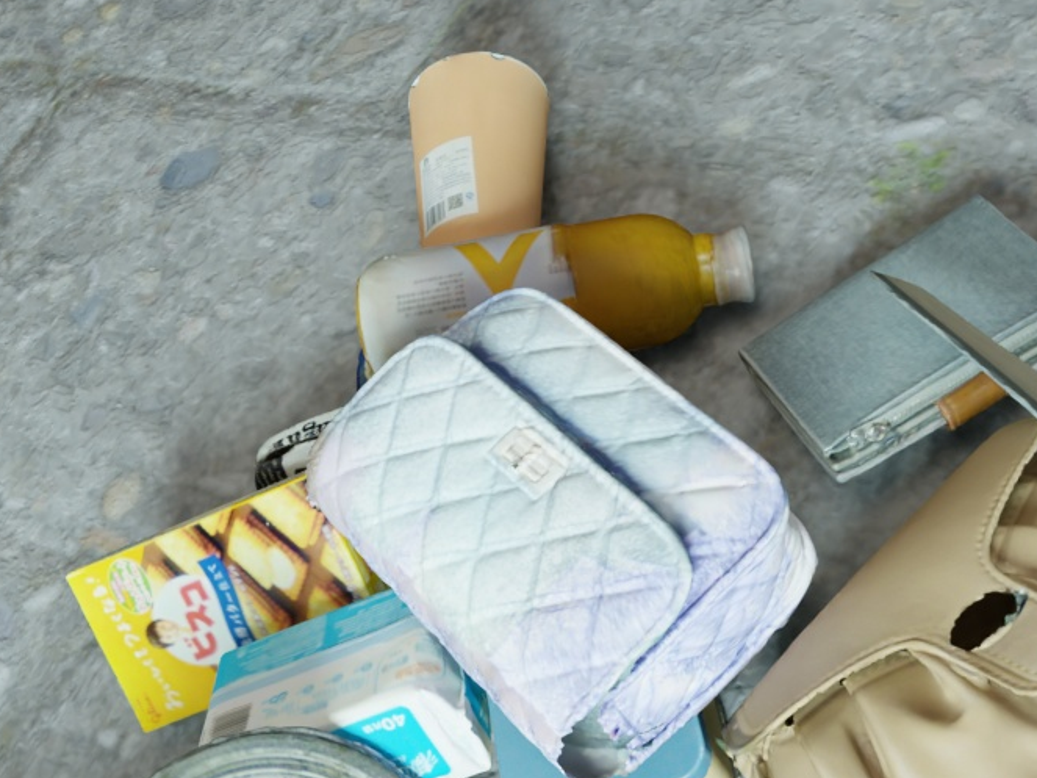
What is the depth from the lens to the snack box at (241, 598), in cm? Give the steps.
Edge pixels: (106, 659), (343, 536)
Physical size across the line of sight ≈ 12.8 cm
Size in the image = √((343 - 106)² + (659 - 536)²) = 267 px
Focal length ≈ 1440 px
Depth = focal length × physical size / size in the image = 1440 × 12.8 / 267 = 69.0 cm
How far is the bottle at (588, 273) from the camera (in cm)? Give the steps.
Edge pixels: (357, 309), (754, 271)
Physical size across the line of sight ≈ 19.3 cm
Size in the image = √((754 - 357)² + (309 - 271)²) = 399 px
Depth = focal length × physical size / size in the image = 1440 × 19.3 / 399 = 69.7 cm
